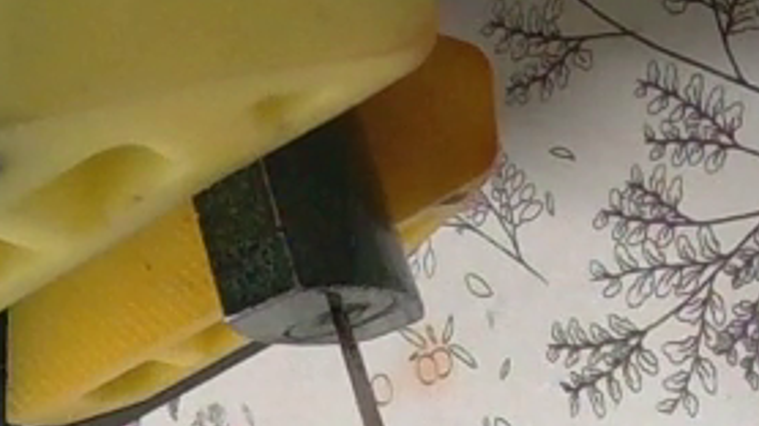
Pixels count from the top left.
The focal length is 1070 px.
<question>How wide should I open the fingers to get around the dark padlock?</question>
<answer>0.7 in</answer>
